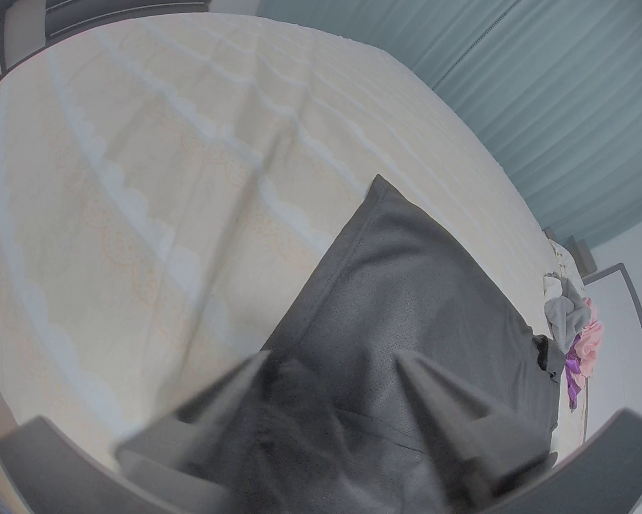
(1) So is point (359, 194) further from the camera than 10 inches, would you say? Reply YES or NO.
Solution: NO
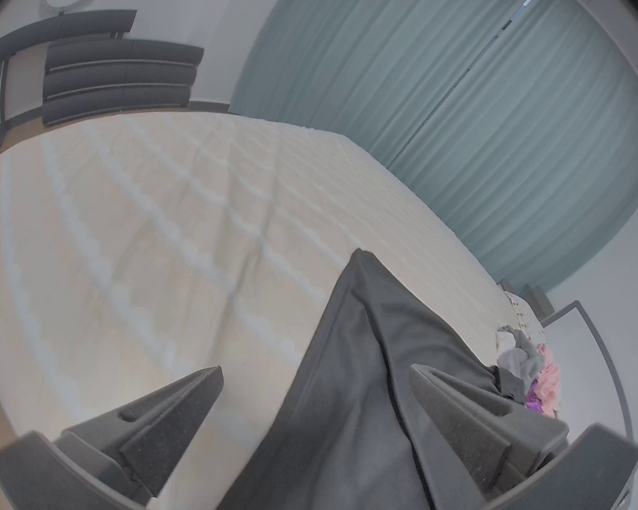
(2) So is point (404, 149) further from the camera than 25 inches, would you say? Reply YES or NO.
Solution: YES
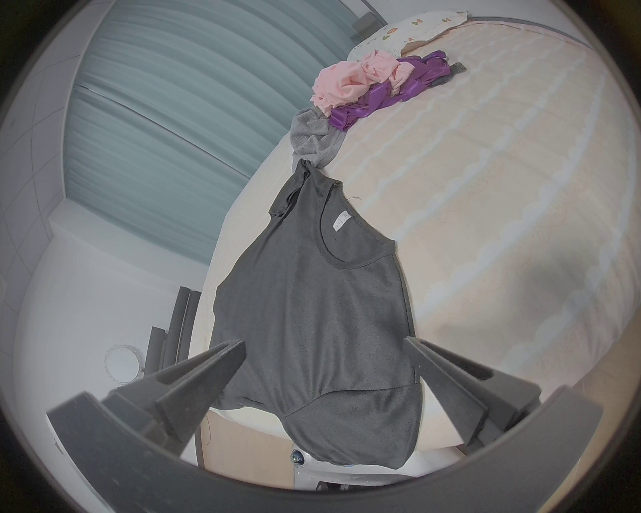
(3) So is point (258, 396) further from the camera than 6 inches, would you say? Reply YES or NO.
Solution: YES
